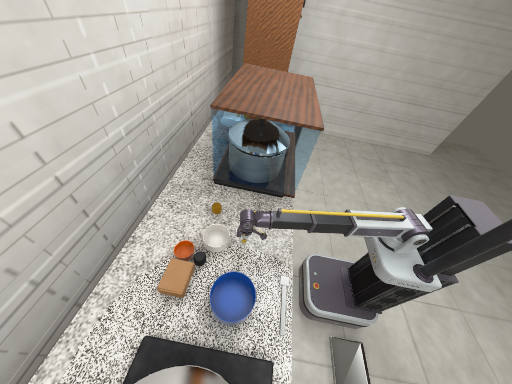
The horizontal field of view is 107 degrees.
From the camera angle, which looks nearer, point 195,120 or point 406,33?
point 195,120

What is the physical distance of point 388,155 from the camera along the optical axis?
367.3 cm

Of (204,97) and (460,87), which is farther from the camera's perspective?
(460,87)

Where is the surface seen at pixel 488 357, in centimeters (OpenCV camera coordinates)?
(192.1, 136.7, 157.6)

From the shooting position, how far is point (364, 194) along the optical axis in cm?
277.7

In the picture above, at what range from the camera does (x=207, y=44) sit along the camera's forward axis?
209.2 cm

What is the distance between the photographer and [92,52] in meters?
0.860

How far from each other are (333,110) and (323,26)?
127.9cm

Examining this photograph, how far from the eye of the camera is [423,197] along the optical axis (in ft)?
9.602

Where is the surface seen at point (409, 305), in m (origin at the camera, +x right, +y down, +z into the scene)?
(1.429, 1.056, 1.776)

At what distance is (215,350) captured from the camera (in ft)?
2.161

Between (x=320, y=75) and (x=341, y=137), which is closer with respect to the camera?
(x=320, y=75)

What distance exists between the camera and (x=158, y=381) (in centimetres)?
41.4

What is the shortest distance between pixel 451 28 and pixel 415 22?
19.40 inches

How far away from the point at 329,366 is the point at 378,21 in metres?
4.044

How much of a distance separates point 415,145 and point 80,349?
202.55 inches

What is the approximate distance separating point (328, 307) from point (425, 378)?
2.925 feet

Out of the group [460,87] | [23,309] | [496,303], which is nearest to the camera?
[23,309]

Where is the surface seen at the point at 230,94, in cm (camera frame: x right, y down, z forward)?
(-13.6, -51.9, 101.5)

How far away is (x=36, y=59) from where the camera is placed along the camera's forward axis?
670 mm

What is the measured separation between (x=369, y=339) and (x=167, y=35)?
279.5 cm

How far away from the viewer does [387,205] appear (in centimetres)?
268.4

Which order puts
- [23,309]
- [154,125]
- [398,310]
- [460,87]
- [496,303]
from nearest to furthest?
[23,309], [154,125], [398,310], [496,303], [460,87]
